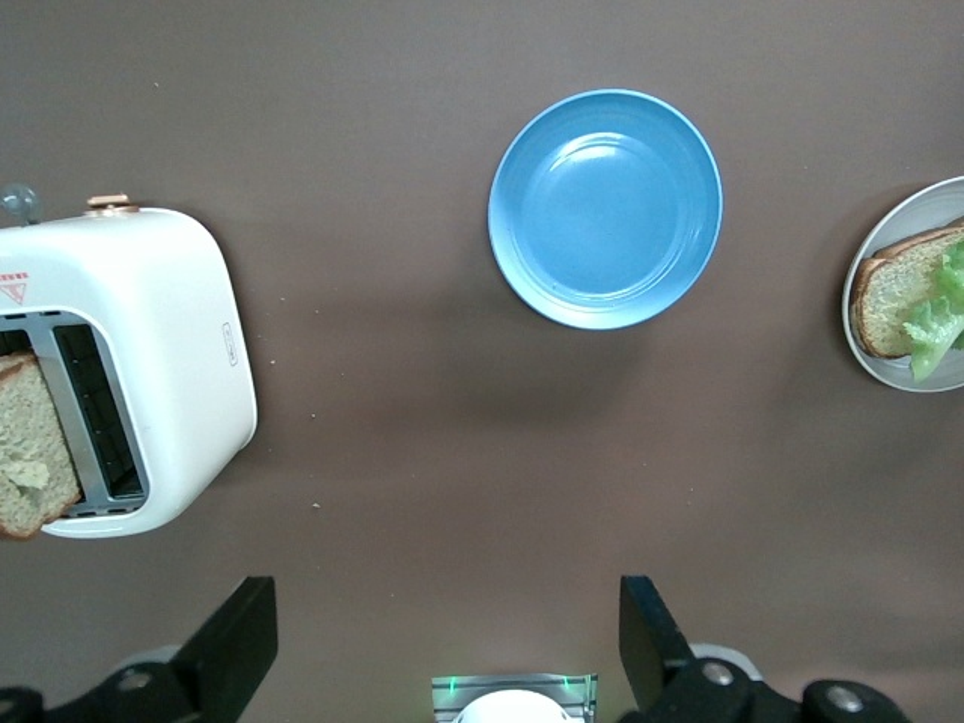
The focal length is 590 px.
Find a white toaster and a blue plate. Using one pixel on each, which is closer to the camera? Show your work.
White toaster: pixel (149, 363), depth ≈ 39.0 cm
Blue plate: pixel (607, 208), depth ≈ 51.0 cm
Depths: 39.0 < 51.0
Closer: white toaster
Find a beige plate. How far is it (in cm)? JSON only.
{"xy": [916, 380], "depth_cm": 55.3}
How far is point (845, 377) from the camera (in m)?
0.573
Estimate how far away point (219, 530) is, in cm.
61.0
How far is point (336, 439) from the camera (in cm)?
57.9
